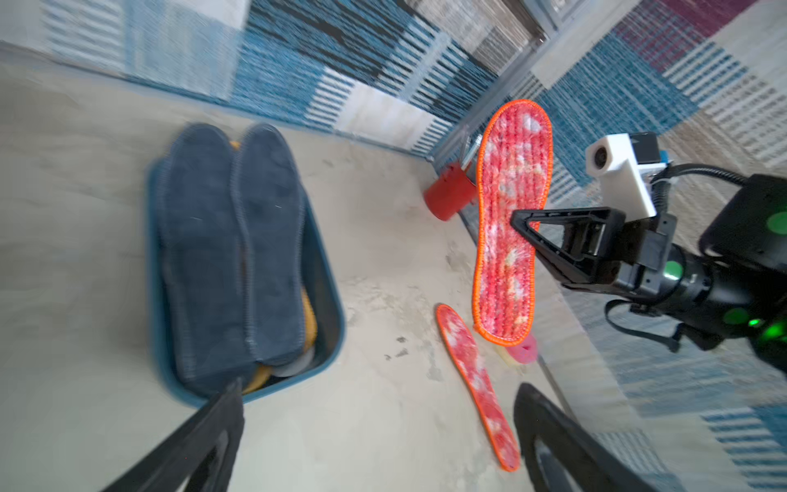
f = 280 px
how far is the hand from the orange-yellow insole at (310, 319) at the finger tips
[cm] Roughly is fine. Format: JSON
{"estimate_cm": 24}
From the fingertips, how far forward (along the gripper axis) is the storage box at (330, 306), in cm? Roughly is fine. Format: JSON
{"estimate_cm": 19}
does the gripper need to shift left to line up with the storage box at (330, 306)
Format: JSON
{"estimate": true}
